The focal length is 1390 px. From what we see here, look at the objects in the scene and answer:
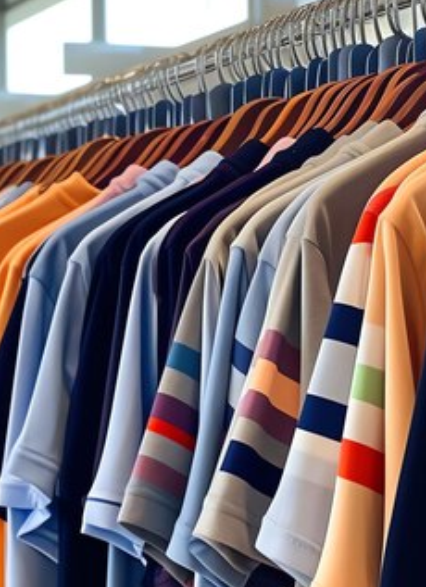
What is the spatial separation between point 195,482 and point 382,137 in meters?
0.39

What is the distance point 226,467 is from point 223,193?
37 cm

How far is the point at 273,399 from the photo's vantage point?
4.02 ft

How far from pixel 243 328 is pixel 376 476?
0.25 meters

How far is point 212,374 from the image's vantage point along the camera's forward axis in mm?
1311

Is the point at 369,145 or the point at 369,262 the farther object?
the point at 369,145

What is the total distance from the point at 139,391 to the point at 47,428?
0.50ft

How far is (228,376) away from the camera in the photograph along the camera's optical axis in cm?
131

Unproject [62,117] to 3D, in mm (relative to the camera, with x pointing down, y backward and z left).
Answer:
(-351, -2773, 301)

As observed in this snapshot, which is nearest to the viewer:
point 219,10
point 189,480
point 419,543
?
point 419,543

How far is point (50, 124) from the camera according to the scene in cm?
283

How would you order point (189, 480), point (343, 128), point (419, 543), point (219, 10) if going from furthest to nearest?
point (219, 10), point (343, 128), point (189, 480), point (419, 543)

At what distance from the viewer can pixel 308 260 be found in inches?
48.9

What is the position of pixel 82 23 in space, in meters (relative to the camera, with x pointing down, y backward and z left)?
(-1.25, -6.40, 0.60)

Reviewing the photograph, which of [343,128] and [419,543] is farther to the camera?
[343,128]

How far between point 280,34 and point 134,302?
0.63 meters

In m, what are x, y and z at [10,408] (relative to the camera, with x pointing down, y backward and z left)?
(0.14, -1.65, 0.24)

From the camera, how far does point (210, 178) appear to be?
1.56 m

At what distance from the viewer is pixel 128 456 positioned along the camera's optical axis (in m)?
1.42

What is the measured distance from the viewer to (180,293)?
1.43 metres

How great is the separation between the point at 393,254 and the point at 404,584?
0.27m

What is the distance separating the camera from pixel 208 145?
1840mm

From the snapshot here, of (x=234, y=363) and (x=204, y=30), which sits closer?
(x=234, y=363)
